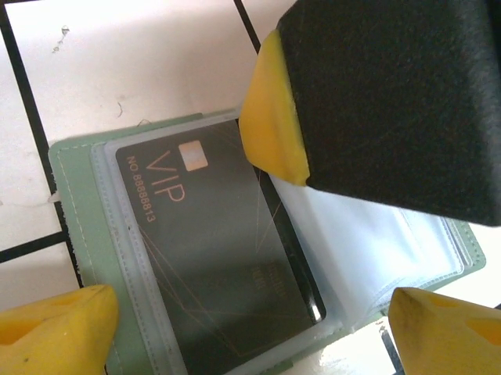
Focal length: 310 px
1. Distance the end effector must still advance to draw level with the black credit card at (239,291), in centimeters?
1.4 cm
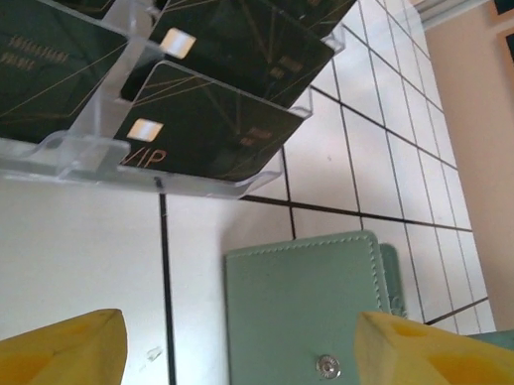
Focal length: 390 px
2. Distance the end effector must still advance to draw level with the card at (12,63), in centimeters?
3.9 cm
